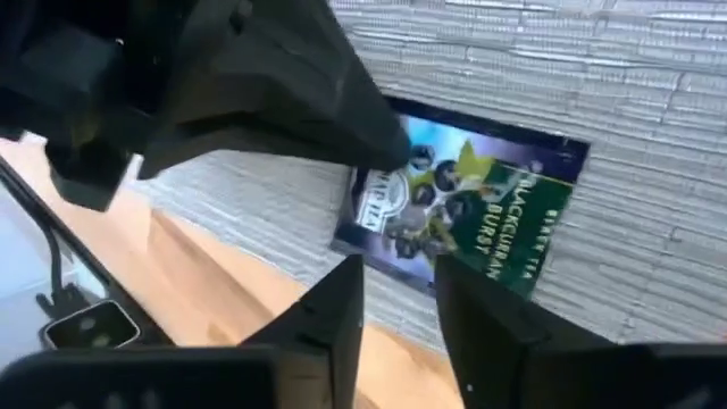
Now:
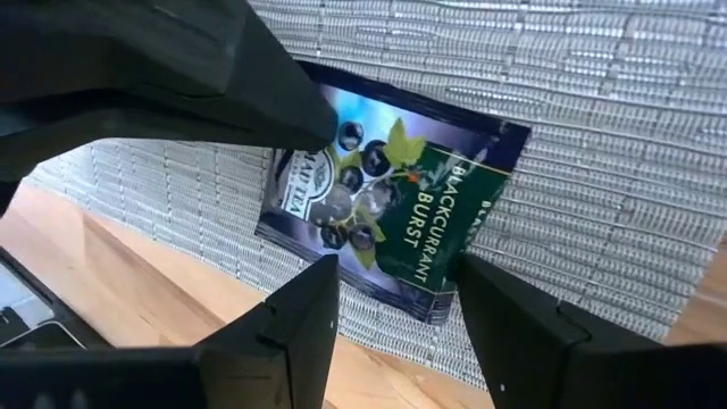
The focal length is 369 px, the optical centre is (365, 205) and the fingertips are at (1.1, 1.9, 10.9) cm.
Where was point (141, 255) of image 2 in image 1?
[206, 251]
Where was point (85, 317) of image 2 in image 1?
[138, 299]
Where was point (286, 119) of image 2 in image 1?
[374, 143]
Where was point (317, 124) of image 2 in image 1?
[394, 147]
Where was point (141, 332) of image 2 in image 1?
[191, 317]
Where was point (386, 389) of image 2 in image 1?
[424, 388]
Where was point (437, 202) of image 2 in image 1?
[506, 212]
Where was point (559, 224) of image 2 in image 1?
[609, 248]
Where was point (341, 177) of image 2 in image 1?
[415, 194]
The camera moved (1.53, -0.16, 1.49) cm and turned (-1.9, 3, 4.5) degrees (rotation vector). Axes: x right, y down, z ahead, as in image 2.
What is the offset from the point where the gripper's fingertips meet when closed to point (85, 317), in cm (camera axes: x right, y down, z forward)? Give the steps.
Match in image 1: (138, 299)
Lens distortion: small
With the camera's turn undone = (138, 299) rotated by (1.9, -3, -4.5) degrees = (121, 308)
Parallax in x = 121 - 85 = 36 px
Pixels from centre = 121 - 365 = -244 px
Depth = (focal length * move right - pixels from centre * move ahead) / parallax = (369 * 1.53 - (-244) * 1.49) / 36 = (564.57 - (-363.56)) / 36 = 928.13 / 36 = 25.8 cm
Right of the camera: about -19.9 cm
Down from the camera: about 8.0 cm
Offset = (right, down, depth) - fingertips = (-19.9, 8.0, 25.8) - (1.1, 1.9, 10.9) = (-21.0, 6.1, 14.9) cm
Between the fingers? no
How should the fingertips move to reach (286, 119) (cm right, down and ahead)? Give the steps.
Match in image 1: (374, 143)
Lens distortion: small
With the camera's turn undone = (374, 143) rotated by (1.9, -3, -4.5) degrees = (349, 131)
Parallax in x = 349 - 286 = 63 px
Pixels from centre = 349 - 365 = -16 px
Depth = (focal length * move right - pixels from centre * move ahead) / parallax = (369 * 1.53 - (-16) * 1.49) / 63 = (564.57 - (-23.84)) / 63 = 588.41 / 63 = 9.3 cm
Right of the camera = (x - centre x) * depth / focal length = (286 - 365) * 9.3 / 369 = -2.0 cm
Down from the camera = (y - centre y) * depth / focal length = (119 - 205) * 9.3 / 369 = -2.2 cm
Offset = (right, down, depth) - fingertips = (-2.0, -2.2, 9.3) - (1.1, 1.9, 10.9) = (-3.1, -4.1, -1.6) cm
Between the fingers? no
